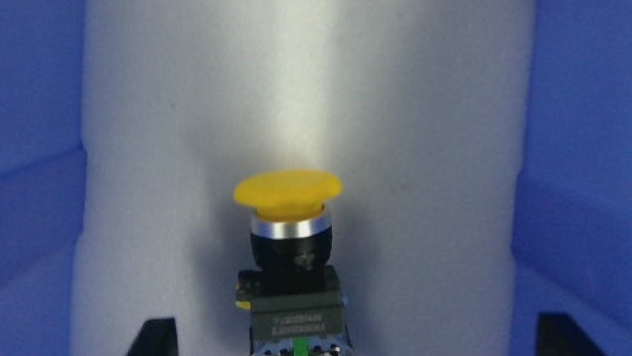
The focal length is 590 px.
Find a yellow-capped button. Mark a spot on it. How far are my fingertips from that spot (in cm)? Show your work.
Where the fingertips would meet: pixel (353, 328), depth ~ 16.0 cm
Yellow-capped button: pixel (291, 195), depth ~ 20.7 cm
Forward = object depth - fingertip depth = 20.7 - 16.0 = 4.7 cm
Right of the fingertips ~ -1.8 cm
Down from the fingertips ~ -3.0 cm
Distance = sqrt(forward**2 + right**2 + down**2) = sqrt(4.7**2 + (-1.8)**2 + (-3.0)**2) = 5.9 cm
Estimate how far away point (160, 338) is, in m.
0.133
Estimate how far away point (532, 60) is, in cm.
23.4
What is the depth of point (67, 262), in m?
0.216
